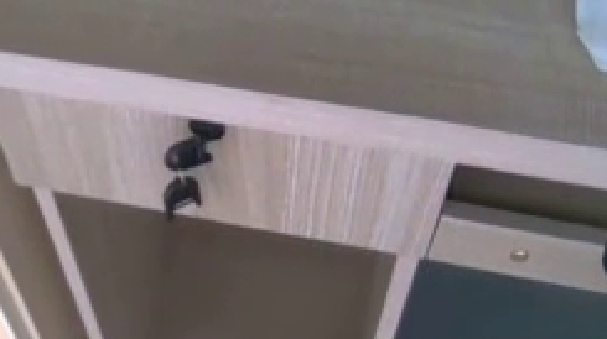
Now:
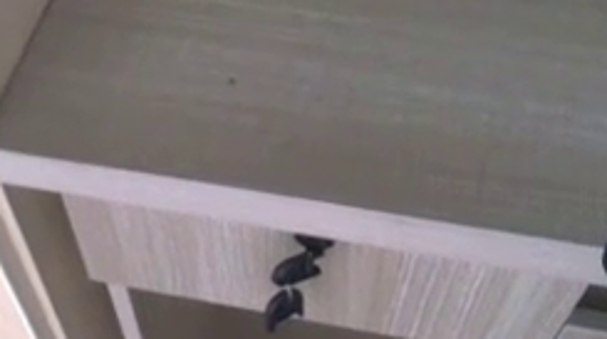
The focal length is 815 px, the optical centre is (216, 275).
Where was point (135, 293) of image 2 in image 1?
[58, 197]
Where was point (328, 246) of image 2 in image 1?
[219, 133]
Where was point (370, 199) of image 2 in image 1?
[247, 80]
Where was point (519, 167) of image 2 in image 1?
[384, 55]
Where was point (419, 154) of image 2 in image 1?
[296, 45]
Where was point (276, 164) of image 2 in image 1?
[165, 51]
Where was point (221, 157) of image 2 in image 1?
[117, 45]
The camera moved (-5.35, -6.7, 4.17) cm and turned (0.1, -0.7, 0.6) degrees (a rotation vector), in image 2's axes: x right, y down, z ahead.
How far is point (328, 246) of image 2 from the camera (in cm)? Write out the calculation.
Match in image 1: (219, 133)
Lens distortion: small
With the camera's turn undone = (219, 133) rotated by (-0.1, 0.7, -0.6) degrees = (227, 134)
Disparity in y = 134 − 246 = -112 px
Pixels from centre = 134 − 275 = -141 px
Depth = (focal length × move down − pixels from centre × move ahead) ÷ disparity = (815 × (-6.7) − (-141) × 4.17) ÷ (-112) = (-5460.5 − (-587.97)) ÷ (-112) = -4872.53 ÷ (-112) = 43.5 cm
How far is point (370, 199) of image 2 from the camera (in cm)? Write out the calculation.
Match in image 1: (247, 80)
Lens distortion: small
With the camera's turn undone = (247, 80) rotated by (-0.1, 0.7, -0.6) degrees = (255, 81)
Disparity in y = 81 − 199 = -118 px
Pixels from centre = 81 − 275 = -194 px
Depth = (focal length × move down − pixels from centre × move ahead) ÷ disparity = (815 × (-6.7) − (-194) × 4.17) ÷ (-118) = (-5460.5 − (-808.98)) ÷ (-118) = -4651.52 ÷ (-118) = 39.4 cm
